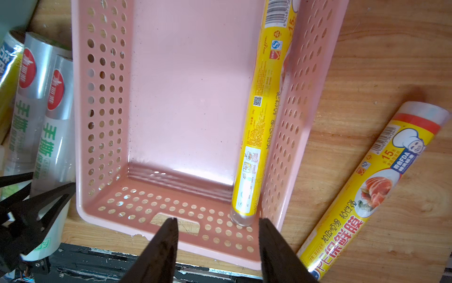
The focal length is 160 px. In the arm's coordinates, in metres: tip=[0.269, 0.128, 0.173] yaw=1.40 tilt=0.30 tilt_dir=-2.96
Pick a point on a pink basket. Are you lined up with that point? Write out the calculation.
Pink basket: at (165, 57)
Where the gripper would land: (234, 154)
Gap right in the picture ≈ -0.104 m
Gap up in the picture ≈ 0.136 m
Picture right, in the arm's axes = (cos(yaw), sin(yaw)) = (cos(1.40), sin(1.40)) = (0.170, 0.985)
Picture up, in the arm's axes = (-sin(yaw), cos(yaw)) = (-0.985, 0.170)
Move = gap right * picture right + gap up * picture up = -0.104 * (0.170, 0.985) + 0.136 * (-0.985, 0.170) = (-0.152, -0.079) m
New position = tip + move = (0.269, 0.128) + (-0.152, -0.079) = (0.117, 0.049) m
Length of the move = sqrt((-0.152)^2 + (-0.079)^2) = 0.171 m
Lined up (within 0.02 m)? 0.171 >= 0.02, so no
